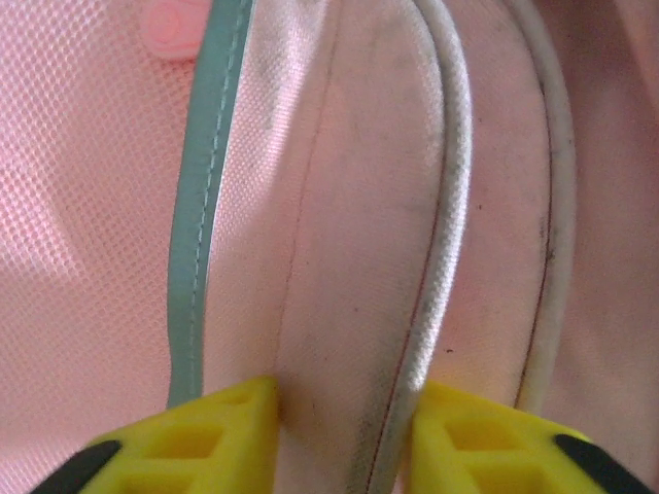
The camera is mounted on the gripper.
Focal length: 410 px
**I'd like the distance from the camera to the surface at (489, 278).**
9.7 cm.

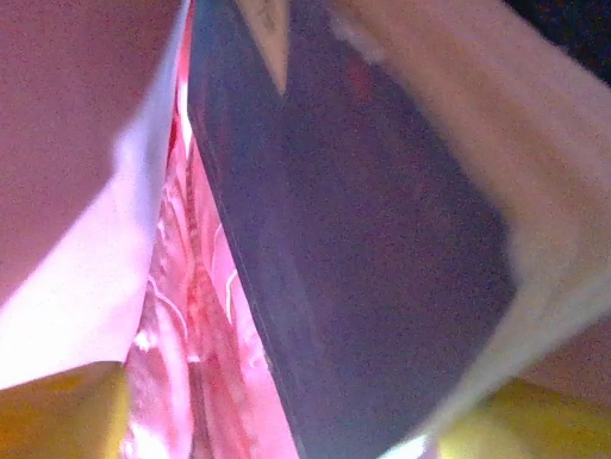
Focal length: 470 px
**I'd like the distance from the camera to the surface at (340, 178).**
9.4 cm.

